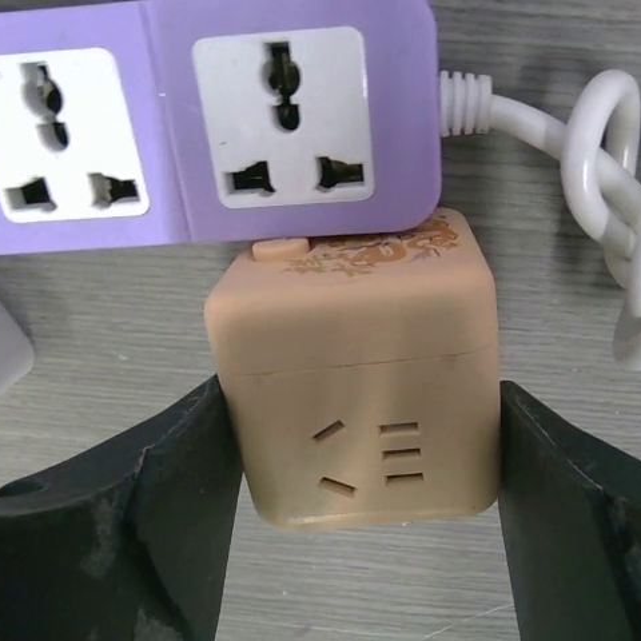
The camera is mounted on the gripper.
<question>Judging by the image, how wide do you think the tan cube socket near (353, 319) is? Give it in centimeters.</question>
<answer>5.4 cm</answer>
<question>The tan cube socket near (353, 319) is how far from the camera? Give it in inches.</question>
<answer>4.2 in</answer>
